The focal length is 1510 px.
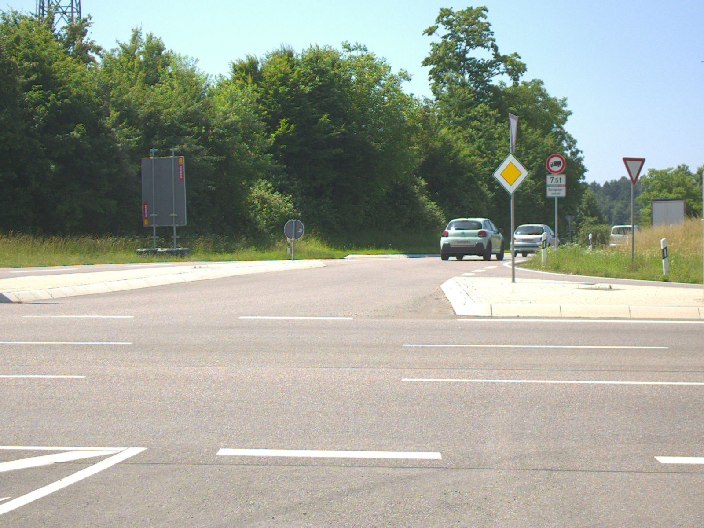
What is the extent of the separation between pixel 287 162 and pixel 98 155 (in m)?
13.8

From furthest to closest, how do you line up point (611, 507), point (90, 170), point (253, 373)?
point (90, 170) → point (253, 373) → point (611, 507)

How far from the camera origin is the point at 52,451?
33.3 feet

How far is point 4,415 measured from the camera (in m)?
11.8

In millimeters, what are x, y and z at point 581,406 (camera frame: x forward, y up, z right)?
(12648, -1188, 1917)

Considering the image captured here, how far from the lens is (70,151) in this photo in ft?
203

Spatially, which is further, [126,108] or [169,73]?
[169,73]

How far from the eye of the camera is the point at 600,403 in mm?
12962

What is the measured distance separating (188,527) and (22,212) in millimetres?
53601

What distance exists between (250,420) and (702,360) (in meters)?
6.55

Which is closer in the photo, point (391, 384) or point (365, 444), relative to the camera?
point (365, 444)

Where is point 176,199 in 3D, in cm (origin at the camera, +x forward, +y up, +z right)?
(6008, 253, -700)

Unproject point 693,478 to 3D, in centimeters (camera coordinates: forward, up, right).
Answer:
(953, -134, 215)

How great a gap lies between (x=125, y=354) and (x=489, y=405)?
5277mm

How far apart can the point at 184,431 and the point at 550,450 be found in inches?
108

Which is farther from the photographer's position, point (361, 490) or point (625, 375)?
point (625, 375)

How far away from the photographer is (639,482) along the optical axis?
929cm

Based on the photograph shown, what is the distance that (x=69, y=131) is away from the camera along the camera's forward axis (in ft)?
205

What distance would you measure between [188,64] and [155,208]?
8268 millimetres

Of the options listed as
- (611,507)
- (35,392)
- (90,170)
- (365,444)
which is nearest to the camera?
(611,507)

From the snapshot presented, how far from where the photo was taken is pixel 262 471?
31.4 ft

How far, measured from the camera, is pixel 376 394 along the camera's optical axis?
13.4 m

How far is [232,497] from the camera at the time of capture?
8.53m
